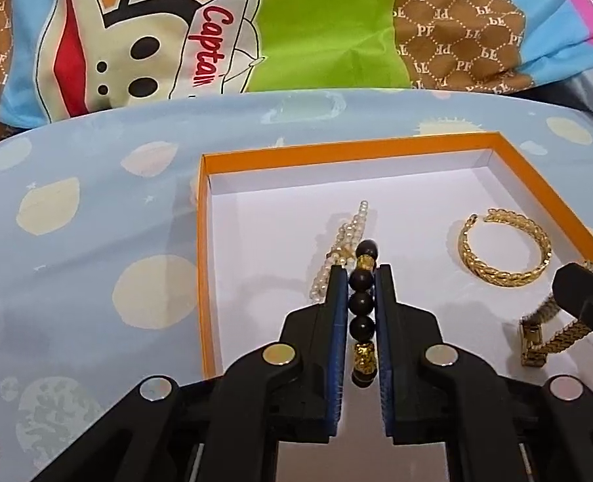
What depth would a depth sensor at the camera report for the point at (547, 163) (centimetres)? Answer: 27.6 cm
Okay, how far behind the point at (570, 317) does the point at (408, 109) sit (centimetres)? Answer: 13.8 cm
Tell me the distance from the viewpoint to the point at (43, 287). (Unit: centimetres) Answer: 19.6 cm
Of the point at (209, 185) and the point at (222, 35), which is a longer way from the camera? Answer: the point at (222, 35)
